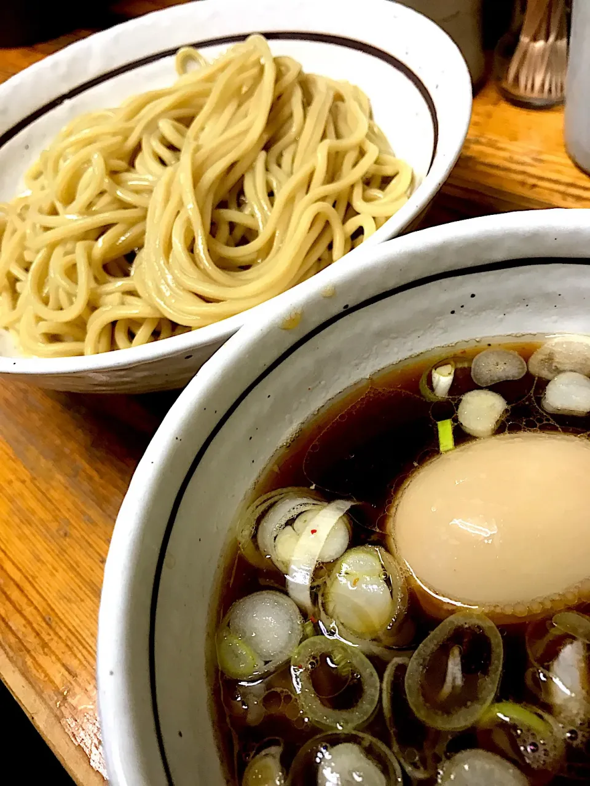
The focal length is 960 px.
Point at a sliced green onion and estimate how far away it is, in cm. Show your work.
Location: (410, 727)
Endpoints: (388, 663), (429, 778)
Size in the image = √((429 - 388)² + (778 - 663)²) = 122 px
Actual size ≈ 2.3 cm
Distance from the camera = focal length · actual size / size in the image = 960 · 2.3 / 122 = 18.1 cm
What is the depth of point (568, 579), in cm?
19.2
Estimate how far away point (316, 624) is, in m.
0.196
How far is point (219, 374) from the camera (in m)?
0.184
